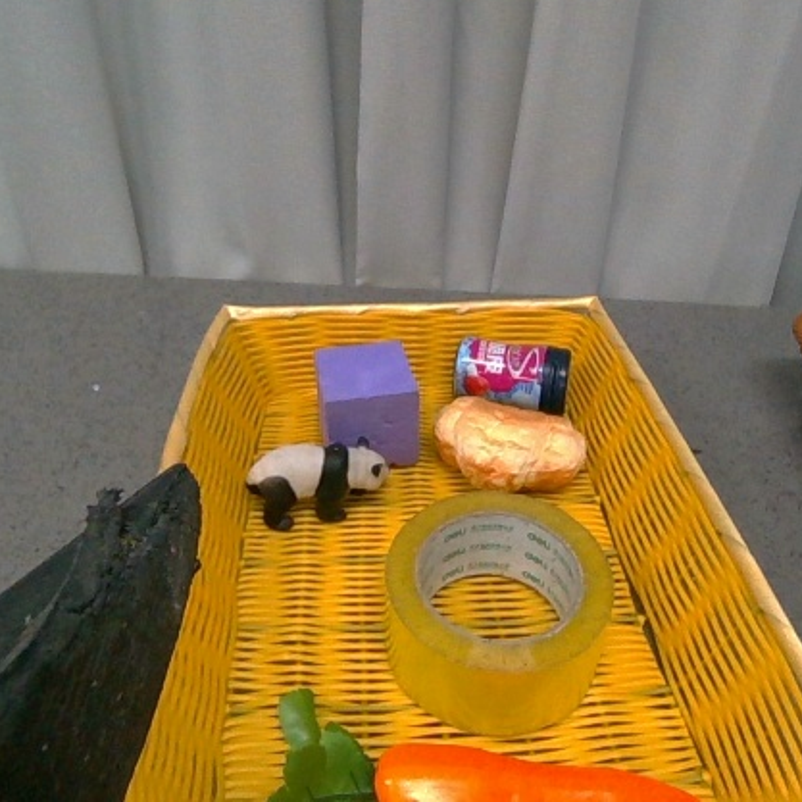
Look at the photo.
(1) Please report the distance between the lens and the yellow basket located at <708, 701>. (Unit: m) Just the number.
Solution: 0.354
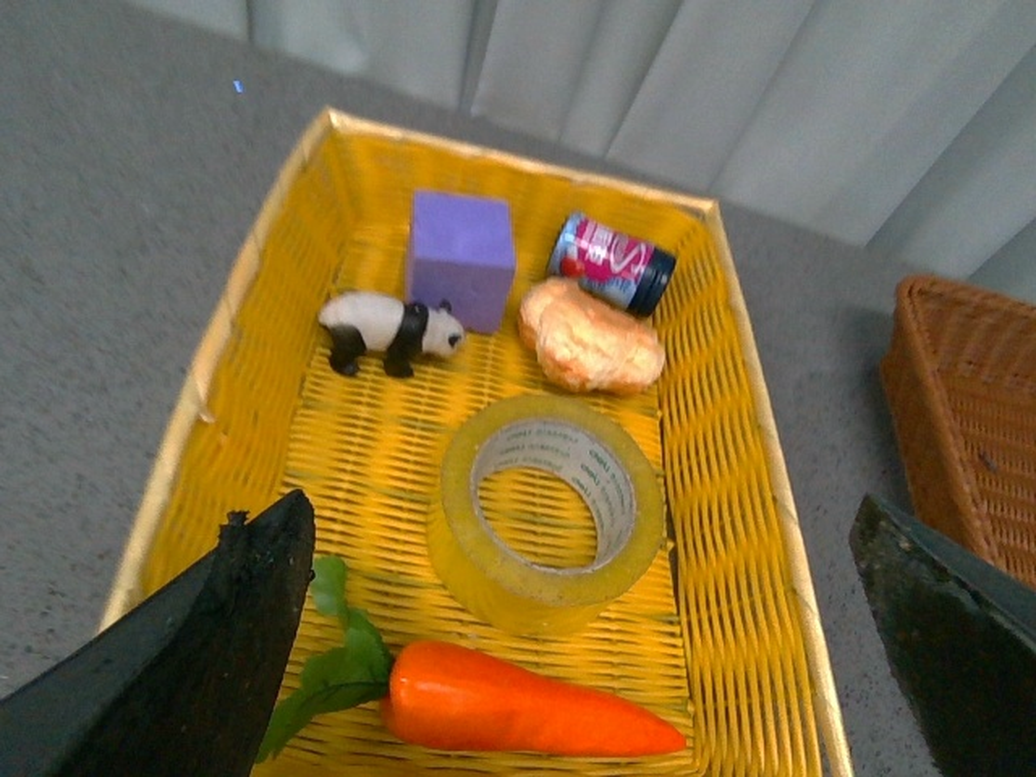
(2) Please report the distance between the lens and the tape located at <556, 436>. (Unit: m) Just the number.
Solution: 0.339
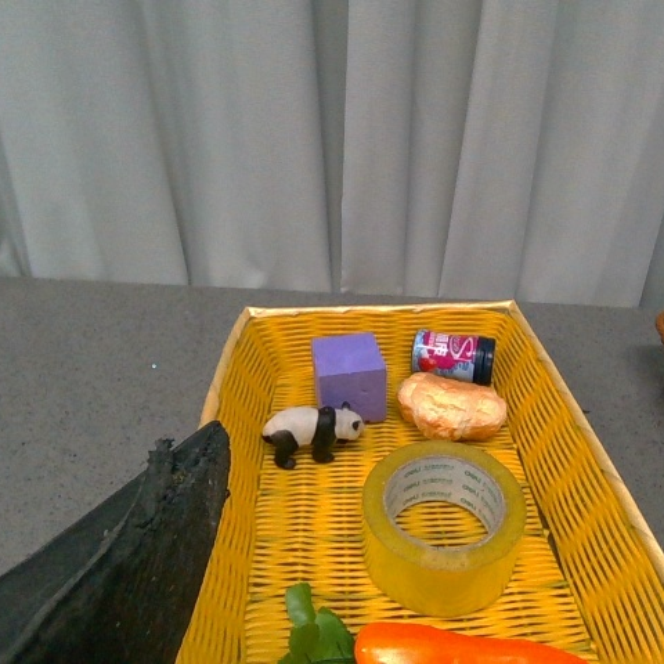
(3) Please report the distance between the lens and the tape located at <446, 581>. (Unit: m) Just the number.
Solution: 0.329
